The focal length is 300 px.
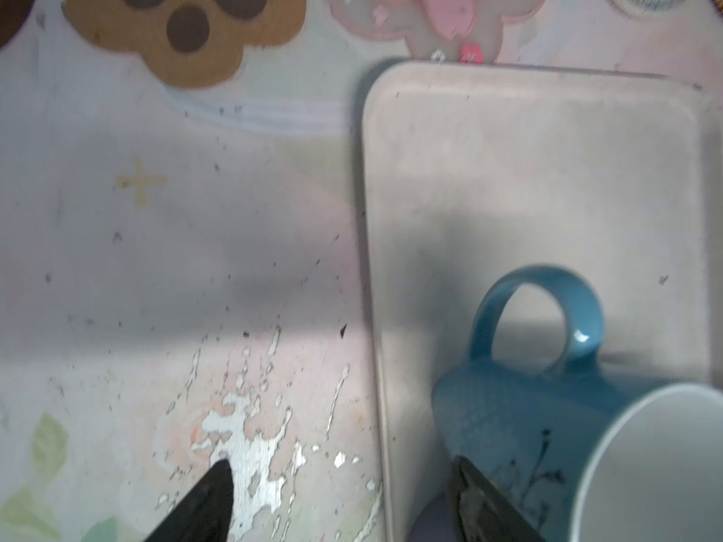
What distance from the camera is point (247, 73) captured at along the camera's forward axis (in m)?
0.17

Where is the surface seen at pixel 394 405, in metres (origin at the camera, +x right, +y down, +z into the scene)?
(0.019, 0.076, 0.181)

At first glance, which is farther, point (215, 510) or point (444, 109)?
point (444, 109)

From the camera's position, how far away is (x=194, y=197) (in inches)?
6.25

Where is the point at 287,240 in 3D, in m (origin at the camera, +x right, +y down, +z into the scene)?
(-0.043, -0.016, 0.171)

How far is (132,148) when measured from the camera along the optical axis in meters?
0.15

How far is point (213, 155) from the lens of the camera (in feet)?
0.53

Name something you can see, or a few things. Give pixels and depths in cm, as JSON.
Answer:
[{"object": "blue cup", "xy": [527, 422], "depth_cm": 10.8}]

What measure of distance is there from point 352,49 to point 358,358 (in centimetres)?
16.8

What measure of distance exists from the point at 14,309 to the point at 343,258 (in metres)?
0.16

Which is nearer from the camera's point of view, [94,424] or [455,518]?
[455,518]

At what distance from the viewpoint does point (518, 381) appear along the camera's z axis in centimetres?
12.4

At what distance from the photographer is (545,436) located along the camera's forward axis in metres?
0.10

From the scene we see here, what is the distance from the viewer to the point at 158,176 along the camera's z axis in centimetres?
15.5

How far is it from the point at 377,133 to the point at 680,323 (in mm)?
262

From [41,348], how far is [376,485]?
19.2 cm

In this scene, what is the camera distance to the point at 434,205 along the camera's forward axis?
19.3cm

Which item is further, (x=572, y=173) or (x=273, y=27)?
(x=572, y=173)
